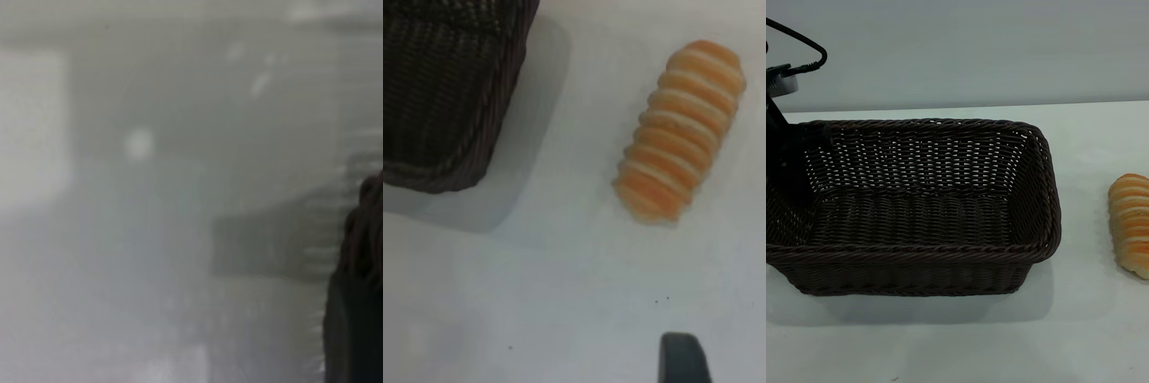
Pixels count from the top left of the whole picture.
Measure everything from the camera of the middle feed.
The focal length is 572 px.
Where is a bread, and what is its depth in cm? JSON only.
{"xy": [682, 128], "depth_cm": 41.6}
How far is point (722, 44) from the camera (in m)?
0.482
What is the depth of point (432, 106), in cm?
48.0
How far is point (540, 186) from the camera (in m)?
0.460
